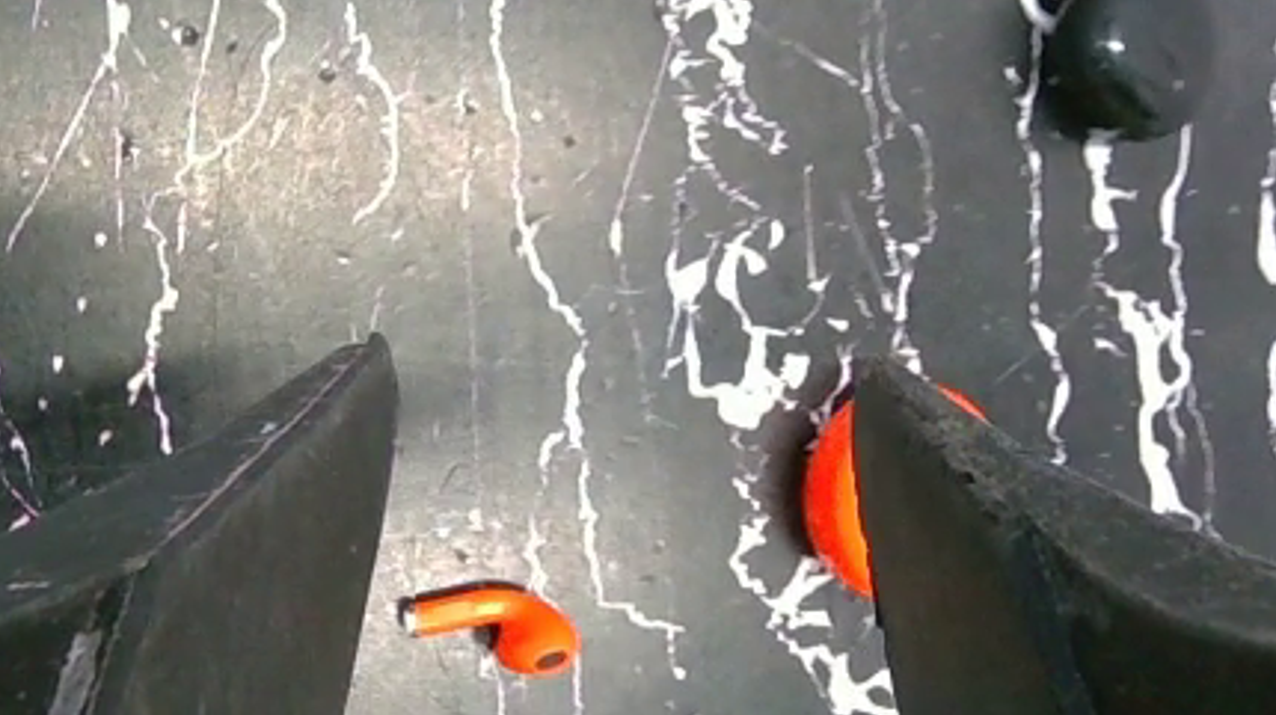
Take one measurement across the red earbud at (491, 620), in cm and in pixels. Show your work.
Real size ≈ 2.9 cm
Edge pixels: (429, 597), (574, 651)
Size in the image = √((574 − 429)² + (651 − 597)²) = 155 px
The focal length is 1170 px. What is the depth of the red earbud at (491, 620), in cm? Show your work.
Depth = focal length × real size / size in the image = 1170 × 2.9 / 155 = 21.9 cm
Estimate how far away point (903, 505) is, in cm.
12.0
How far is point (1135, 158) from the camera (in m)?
0.312
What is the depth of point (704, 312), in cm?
25.1
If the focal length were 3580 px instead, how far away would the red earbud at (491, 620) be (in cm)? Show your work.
Depth = focal length × real size / size in the image = 3580 × 2.9 / 155 = 67.0 cm
